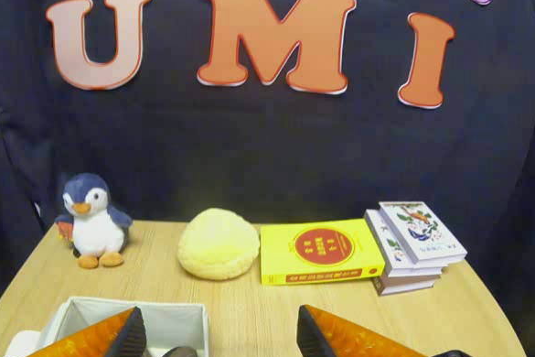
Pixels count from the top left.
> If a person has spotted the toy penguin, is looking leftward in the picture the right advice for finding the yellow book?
no
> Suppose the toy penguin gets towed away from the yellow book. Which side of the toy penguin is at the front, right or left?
left
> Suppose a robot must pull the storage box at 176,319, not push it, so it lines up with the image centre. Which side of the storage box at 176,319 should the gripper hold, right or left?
right
